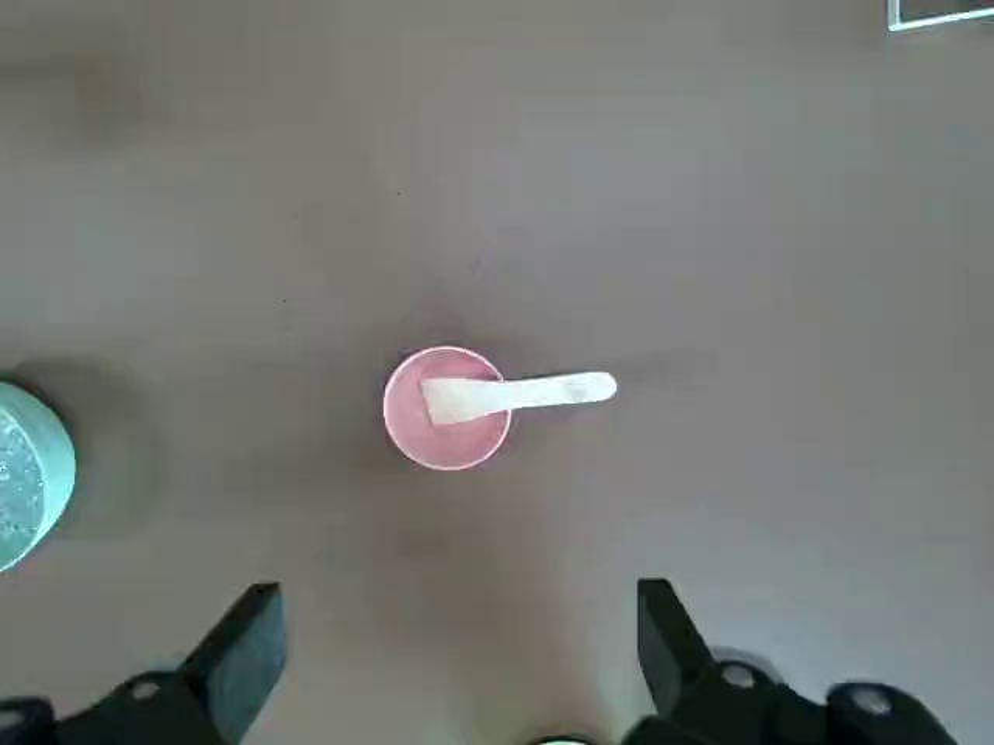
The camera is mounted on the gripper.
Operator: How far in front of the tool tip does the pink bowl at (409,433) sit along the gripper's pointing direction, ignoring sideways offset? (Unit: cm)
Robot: About 42.8 centimetres
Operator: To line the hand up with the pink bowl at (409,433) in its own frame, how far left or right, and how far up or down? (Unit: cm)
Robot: 8.1 centimetres left; 5.3 centimetres down
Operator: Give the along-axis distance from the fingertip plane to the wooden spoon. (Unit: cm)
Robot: About 37.2 centimetres
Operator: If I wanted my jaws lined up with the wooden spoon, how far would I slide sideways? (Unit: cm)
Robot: 6.0 centimetres right
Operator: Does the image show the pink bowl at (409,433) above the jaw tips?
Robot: Yes
